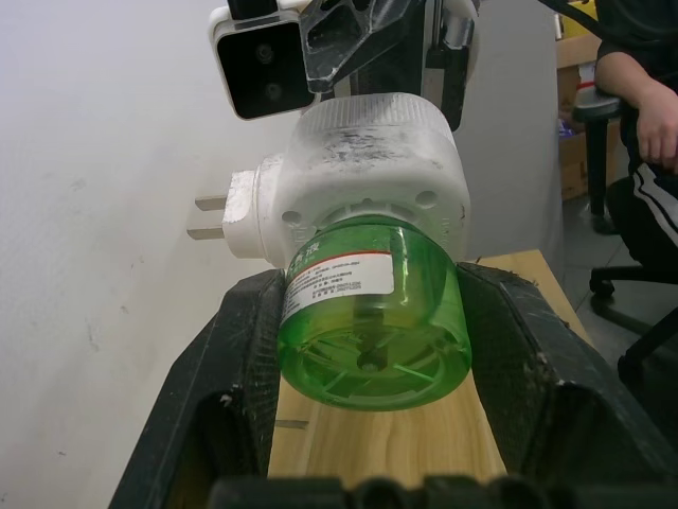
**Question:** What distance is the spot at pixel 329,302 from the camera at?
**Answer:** Estimated at 8.0 cm.

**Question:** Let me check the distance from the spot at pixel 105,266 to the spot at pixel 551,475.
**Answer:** The distance is about 32.4 cm.

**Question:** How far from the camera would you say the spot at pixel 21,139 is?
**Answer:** About 27.1 cm from the camera.

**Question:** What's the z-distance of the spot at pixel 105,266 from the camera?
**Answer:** Close to 31.3 cm.

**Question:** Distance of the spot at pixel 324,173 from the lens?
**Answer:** Close to 9.9 cm.

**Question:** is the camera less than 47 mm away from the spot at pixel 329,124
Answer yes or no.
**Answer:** no

